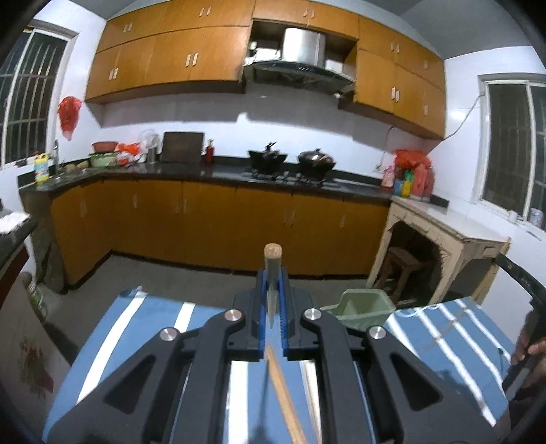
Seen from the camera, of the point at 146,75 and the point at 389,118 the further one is the point at 389,118.
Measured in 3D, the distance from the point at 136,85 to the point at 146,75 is 0.12 m.
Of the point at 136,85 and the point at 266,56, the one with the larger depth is the point at 266,56.
